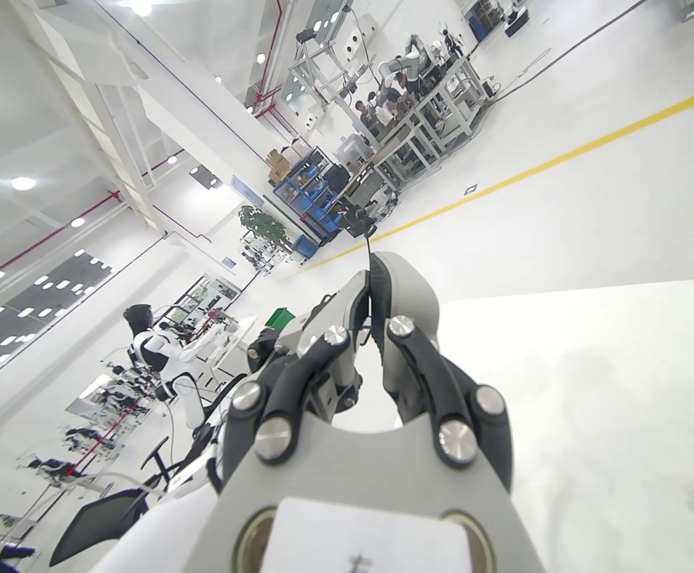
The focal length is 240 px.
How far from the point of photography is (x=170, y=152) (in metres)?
7.960

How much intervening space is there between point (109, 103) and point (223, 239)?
3.965 meters

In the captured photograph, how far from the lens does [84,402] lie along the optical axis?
5.830 metres

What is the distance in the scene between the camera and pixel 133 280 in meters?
6.739

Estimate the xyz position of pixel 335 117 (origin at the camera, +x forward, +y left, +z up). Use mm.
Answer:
(6730, 896, 4212)

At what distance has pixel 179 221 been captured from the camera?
759.4 centimetres

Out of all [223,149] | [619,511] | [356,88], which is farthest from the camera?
[223,149]

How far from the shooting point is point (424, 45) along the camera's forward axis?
3.408m

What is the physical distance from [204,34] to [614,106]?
28.865ft

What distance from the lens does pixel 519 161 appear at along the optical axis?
2.067 m

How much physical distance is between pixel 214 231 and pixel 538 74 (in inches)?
347.31

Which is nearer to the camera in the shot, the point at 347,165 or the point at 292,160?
the point at 347,165

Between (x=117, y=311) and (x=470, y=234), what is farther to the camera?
(x=117, y=311)

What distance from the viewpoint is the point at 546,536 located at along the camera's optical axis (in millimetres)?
237

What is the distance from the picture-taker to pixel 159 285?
7.019 metres

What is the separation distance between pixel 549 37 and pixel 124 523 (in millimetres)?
7157

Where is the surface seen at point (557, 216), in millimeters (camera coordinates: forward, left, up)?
(1381, -1082, 294)
